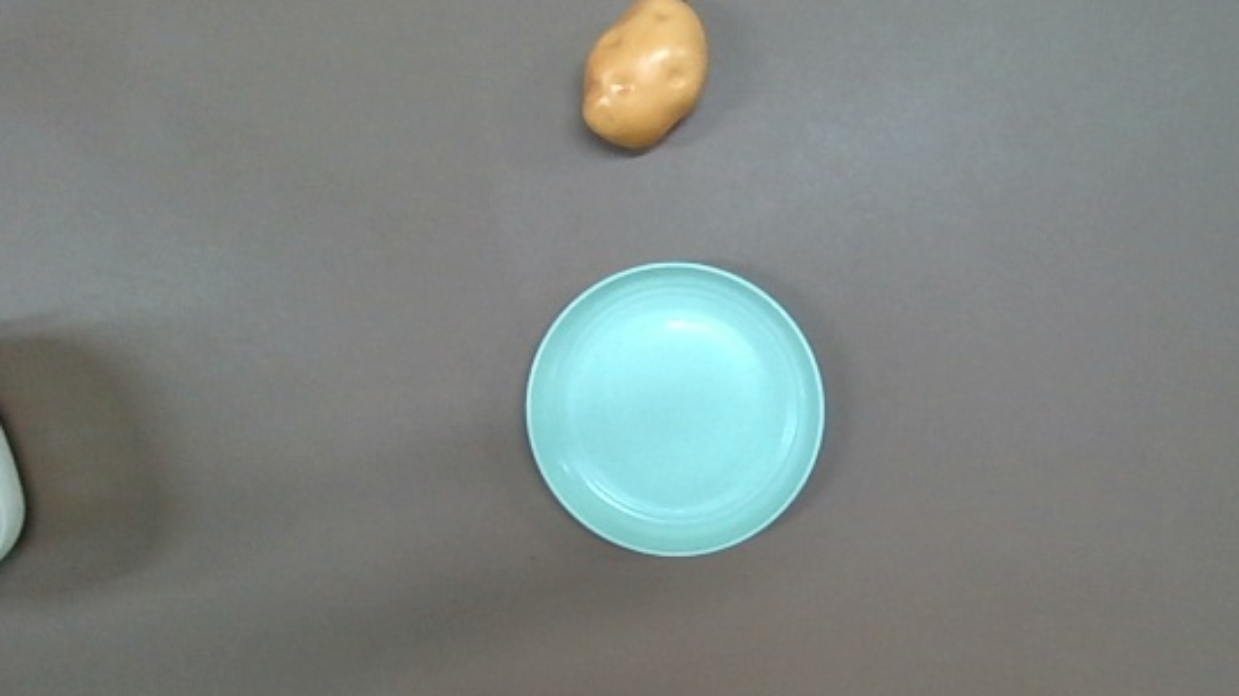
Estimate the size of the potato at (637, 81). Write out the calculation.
Actual size ≈ 9.0 cm
Endpoints: (591, 128), (699, 20)
Size in the image = sqrt((699 - 591)^2 + (128 - 20)^2) = 153 px
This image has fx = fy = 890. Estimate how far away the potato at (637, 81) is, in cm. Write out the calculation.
Distance from the camera = focal length * actual size / size in the image = 890 * 9.0 / 153 = 52.4 cm
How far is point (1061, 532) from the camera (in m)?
0.632
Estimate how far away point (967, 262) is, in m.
0.591
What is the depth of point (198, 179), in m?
0.568
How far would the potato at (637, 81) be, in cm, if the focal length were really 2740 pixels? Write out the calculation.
Distance from the camera = focal length * actual size / size in the image = 2740 * 9.0 / 153 = 161.2 cm
